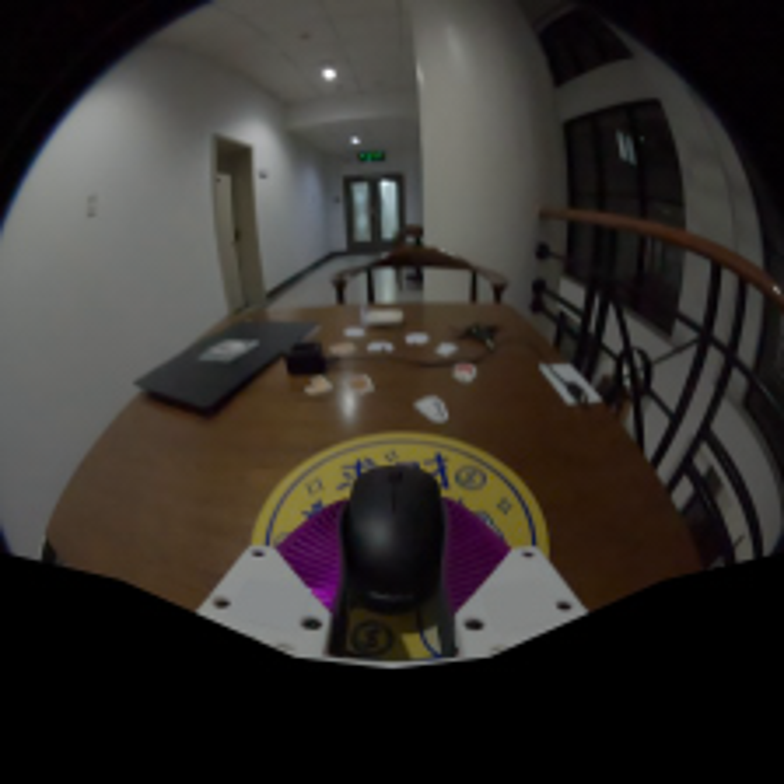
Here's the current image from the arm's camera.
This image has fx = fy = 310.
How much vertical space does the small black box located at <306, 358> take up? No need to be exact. 33 millimetres.
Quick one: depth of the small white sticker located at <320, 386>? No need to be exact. 388 millimetres.
